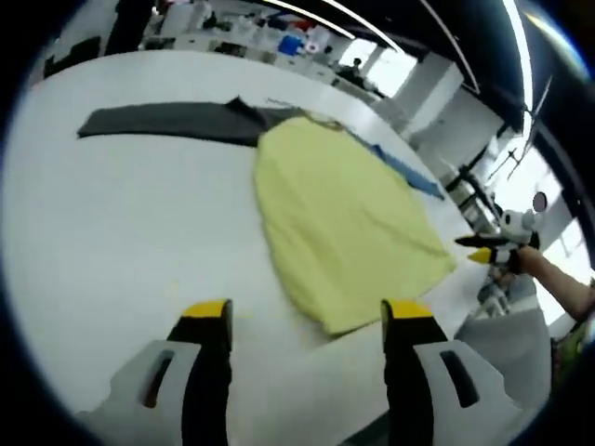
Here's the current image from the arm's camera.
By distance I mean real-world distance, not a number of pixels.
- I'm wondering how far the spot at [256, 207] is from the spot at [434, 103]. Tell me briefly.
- Straight line: 4.718 meters.
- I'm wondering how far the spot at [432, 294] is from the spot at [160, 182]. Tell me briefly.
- Straight line: 0.377 meters.
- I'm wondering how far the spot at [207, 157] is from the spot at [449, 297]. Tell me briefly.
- Straight line: 0.420 meters.
